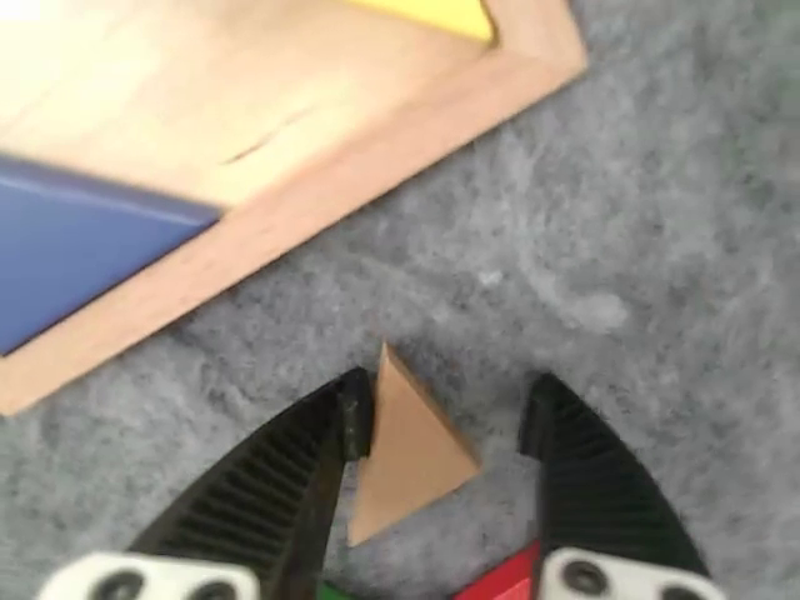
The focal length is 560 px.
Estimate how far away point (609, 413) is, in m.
0.129
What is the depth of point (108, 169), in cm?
9.9
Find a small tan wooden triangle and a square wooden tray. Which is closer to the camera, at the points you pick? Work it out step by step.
Small tan wooden triangle: at (420, 459), depth ≈ 12.1 cm
Square wooden tray: at (281, 113), depth ≈ 9.7 cm
Comparison: 9.7 < 12.1
Closer to the camera: square wooden tray
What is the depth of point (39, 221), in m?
0.096
